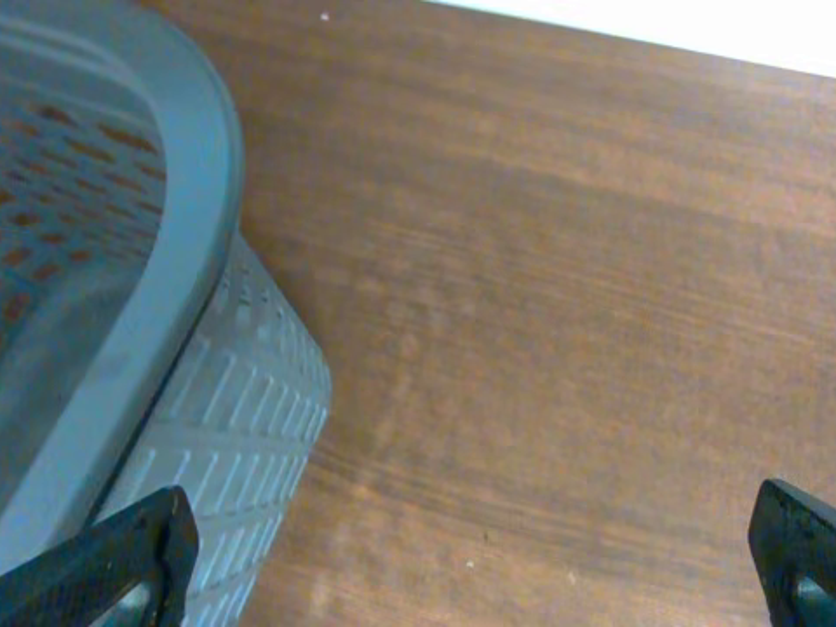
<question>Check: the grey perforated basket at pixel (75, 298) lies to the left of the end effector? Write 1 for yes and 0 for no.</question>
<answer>1</answer>
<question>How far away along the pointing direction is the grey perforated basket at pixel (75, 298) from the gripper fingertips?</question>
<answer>0.30 m.</answer>
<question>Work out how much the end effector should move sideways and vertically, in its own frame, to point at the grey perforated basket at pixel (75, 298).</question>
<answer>Left: 0.29 m, then down: 0.10 m.</answer>
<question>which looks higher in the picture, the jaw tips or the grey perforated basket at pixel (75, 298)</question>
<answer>The grey perforated basket at pixel (75, 298).</answer>
